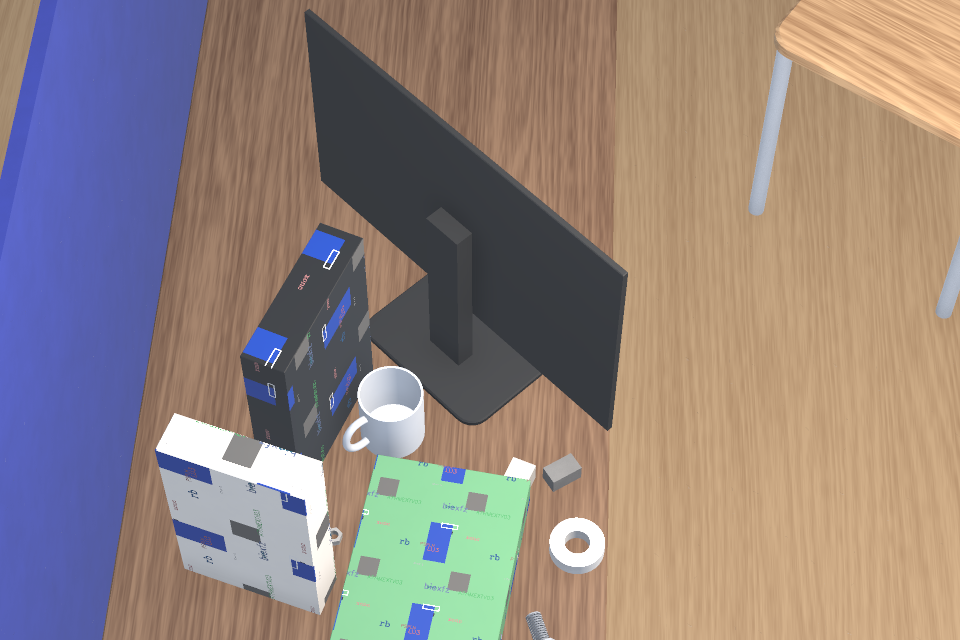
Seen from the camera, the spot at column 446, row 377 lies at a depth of 2.72 m.
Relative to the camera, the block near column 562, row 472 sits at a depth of 2.63 m.
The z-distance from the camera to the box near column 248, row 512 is 2.38 m.
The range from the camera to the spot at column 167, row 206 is 3.25 m.
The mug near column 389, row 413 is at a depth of 2.70 m.
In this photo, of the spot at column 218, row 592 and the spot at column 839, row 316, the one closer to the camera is the spot at column 218, row 592.
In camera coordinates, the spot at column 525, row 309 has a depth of 2.54 m.
